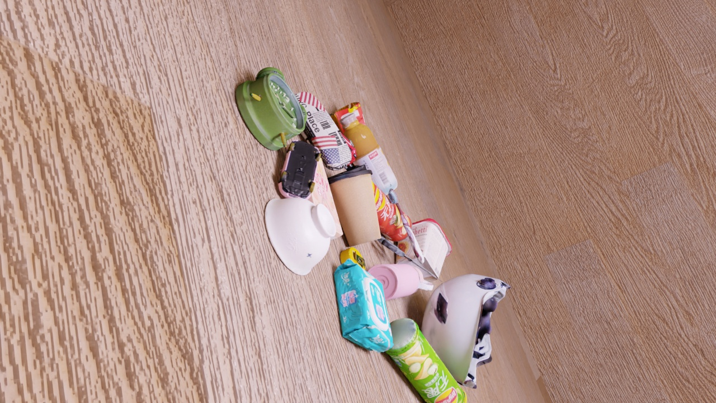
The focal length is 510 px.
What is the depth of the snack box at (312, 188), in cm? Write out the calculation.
Opposite edges: (308, 143), (336, 237)
Physical span across the line of sight ≈ 16.4 cm
Span in the image = √((336 - 308)² + (237 - 143)²) = 98 px
Distance = focal length × physical span / span in the image = 510 × 16.4 / 98 = 85.3 cm
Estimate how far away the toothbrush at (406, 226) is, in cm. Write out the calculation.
Opposite edges: (389, 189), (423, 263)
Physical span across the line of sight ≈ 16.8 cm
Span in the image = √((423 - 389)² + (263 - 189)²) = 81 px
Distance = focal length × physical span / span in the image = 510 × 16.8 / 81 = 105.8 cm
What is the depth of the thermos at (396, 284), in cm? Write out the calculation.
Opposite edges: (368, 271), (433, 287)
Physical span across the line of sight ≈ 12.9 cm
Span in the image = √((433 - 368)² + (287 - 271)²) = 67 px
Distance = focal length × physical span / span in the image = 510 × 12.9 / 67 = 98.2 cm
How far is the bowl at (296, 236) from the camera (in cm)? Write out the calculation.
Opposite edges: (300, 197), (300, 275)
Physical span across the line of sight ≈ 10.9 cm
Span in the image = 275 - 197 = 78 px
Distance = focal length × physical span / span in the image = 510 × 10.9 / 78 = 71.3 cm
